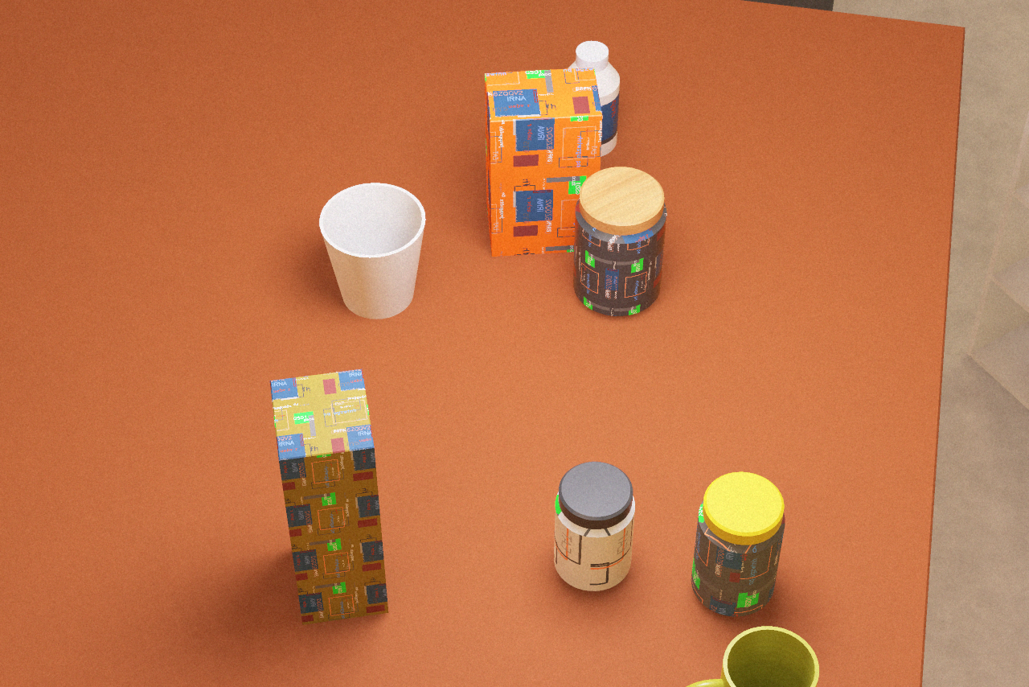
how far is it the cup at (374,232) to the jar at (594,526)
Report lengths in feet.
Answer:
1.3
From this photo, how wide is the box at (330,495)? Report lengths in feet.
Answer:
0.2
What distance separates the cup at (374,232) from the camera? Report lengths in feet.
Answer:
5.7
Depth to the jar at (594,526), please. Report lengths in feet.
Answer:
4.8
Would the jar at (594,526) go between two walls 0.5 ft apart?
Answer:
yes
